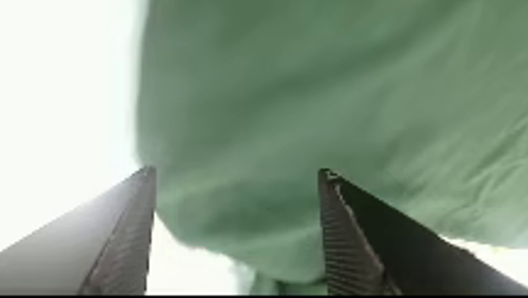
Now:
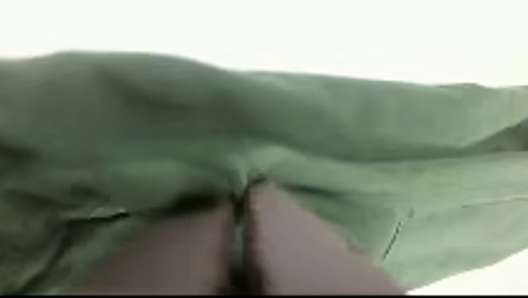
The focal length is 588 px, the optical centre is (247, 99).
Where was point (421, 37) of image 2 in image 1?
out of view
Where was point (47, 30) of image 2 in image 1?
out of view
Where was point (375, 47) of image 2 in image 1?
out of view
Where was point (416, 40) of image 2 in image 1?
out of view
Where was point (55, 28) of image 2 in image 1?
out of view
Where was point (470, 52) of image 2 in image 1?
out of view
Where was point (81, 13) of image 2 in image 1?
out of view
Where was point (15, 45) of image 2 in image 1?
out of view
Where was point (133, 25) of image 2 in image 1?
out of view
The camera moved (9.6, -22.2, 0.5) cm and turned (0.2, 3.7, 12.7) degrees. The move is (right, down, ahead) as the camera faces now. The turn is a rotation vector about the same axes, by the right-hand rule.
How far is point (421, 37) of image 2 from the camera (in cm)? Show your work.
In image 1: out of view, so can't triangulate
Depth by eye: about 29.2 cm
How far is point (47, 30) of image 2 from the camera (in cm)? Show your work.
In image 1: out of view, so can't triangulate
Depth by eye: about 16.3 cm
